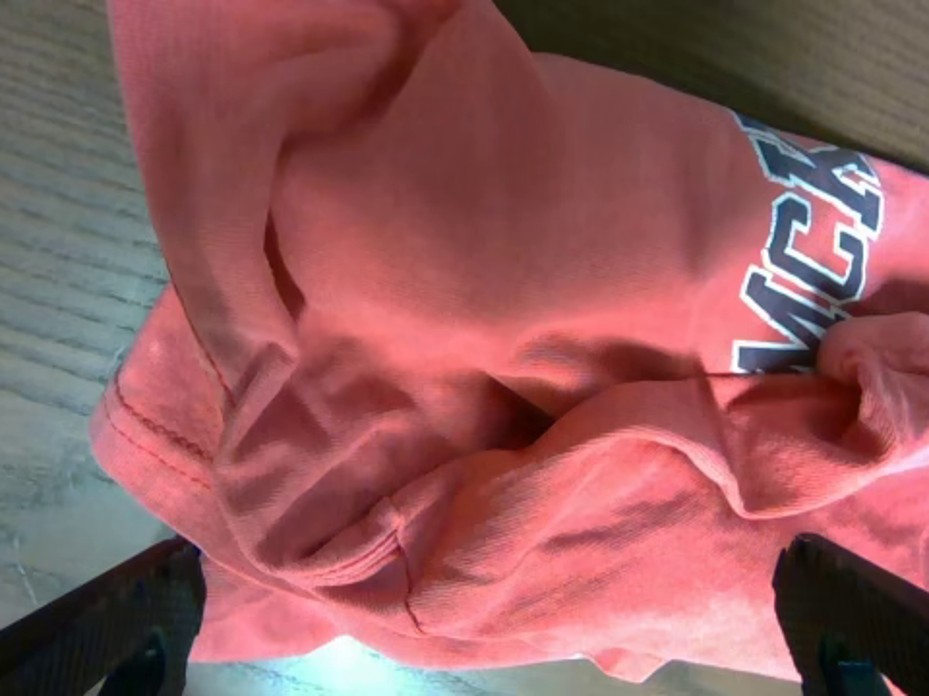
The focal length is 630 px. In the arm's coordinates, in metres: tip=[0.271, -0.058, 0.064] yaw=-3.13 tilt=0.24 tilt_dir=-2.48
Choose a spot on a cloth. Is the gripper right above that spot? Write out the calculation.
Cloth: at (573, 339)
Where the gripper would land: (443, 438)
Offset right in the picture ≈ 0.027 m
Offset up in the picture ≈ 0.024 m
Picture right, in the arm's axes = (cos(yaw), sin(yaw)) = (cos(-3.13), sin(-3.13)) = (-1.000, -0.012)
Picture up, in the arm's axes = (-sin(yaw), cos(yaw)) = (0.012, -1.000)
Move = offset right × picture right + offset up × picture up = 0.027 × (-1.000, -0.012) + 0.024 × (0.012, -1.000) = (-0.027, -0.024) m
Target = tip + move = (0.271, -0.058) + (-0.027, -0.024) = (0.244, -0.082) m
Distance to move = √((-0.027)² + (-0.024)²) = 0.036 m
Lined up (within 0.02 m)? 0.036 ≥ 0.02, so no
